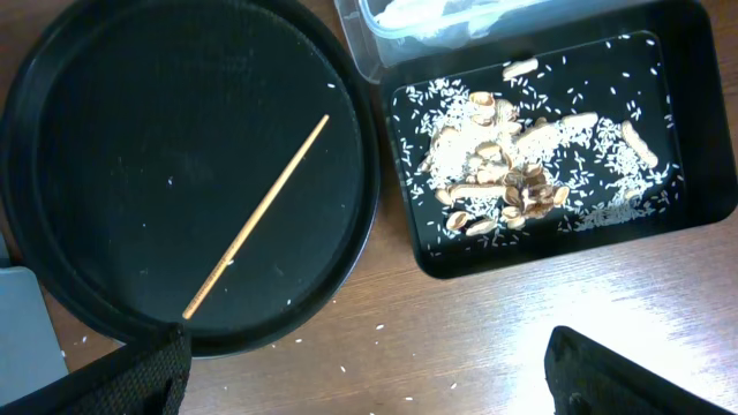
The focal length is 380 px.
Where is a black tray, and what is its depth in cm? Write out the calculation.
Location: (680, 92)
Opposite edges: (539, 32), (584, 248)
Span in pixels = √((584 - 539)² + (248 - 32)²) = 221 px
Actual span ≈ 20.0 cm
Depth = focal length · actual span / span in pixels = 380 · 20.0 / 221 = 34.4 cm
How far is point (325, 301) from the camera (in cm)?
34.4
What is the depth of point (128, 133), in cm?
36.6
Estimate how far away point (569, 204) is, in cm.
34.6
